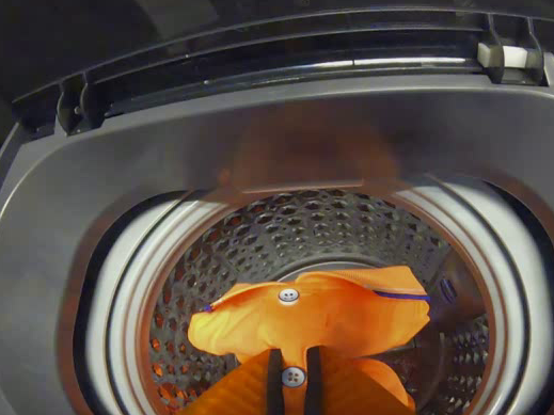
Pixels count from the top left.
> How far does the surface at (49, 188) lie from the point of view of this shot (m)?
0.172 m.
> Distance of the surface at (215, 45) from the lens (m)?
0.154 m.
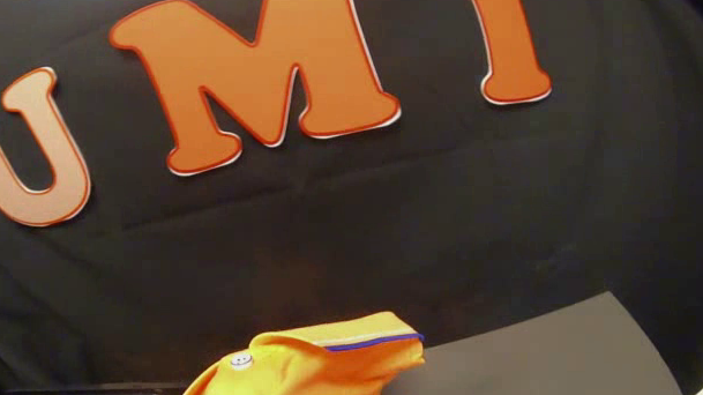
> How far does the surface at (151, 372) lie from the point of view of this shot (m)?
0.803 m.
> Distance of the surface at (404, 98) from the lens (m)?
0.624 m.
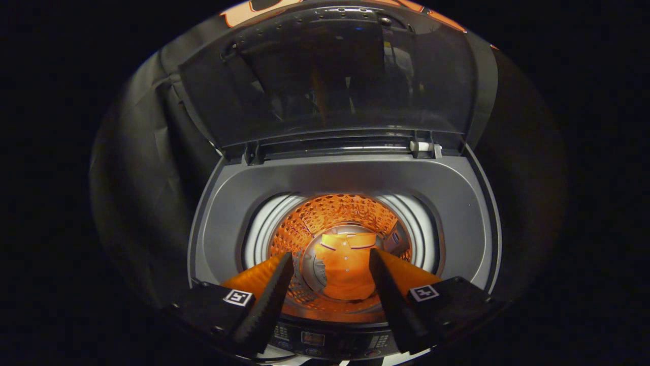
> How far does the surface at (355, 101) lie from the point of view of this shot (m)?
0.155 m.
> Distance of the top-loading washing machine seen at (345, 178) from the lens (m)?
0.216 m.
